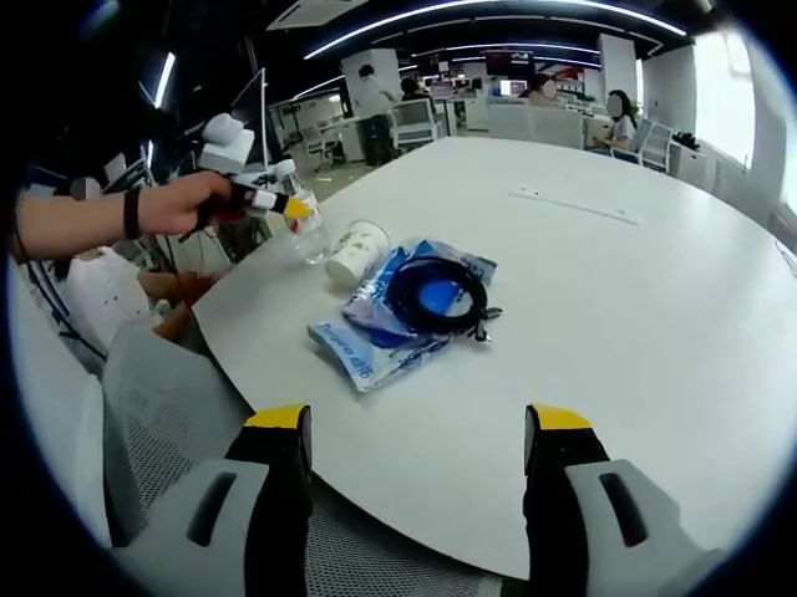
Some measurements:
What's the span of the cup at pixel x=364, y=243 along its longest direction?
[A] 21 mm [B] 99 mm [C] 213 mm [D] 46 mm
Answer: [B]
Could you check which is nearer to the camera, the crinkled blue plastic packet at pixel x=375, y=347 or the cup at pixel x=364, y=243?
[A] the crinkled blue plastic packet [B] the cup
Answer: [A]
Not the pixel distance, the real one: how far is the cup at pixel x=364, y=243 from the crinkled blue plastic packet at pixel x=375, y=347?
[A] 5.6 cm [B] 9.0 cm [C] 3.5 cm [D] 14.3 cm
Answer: [D]
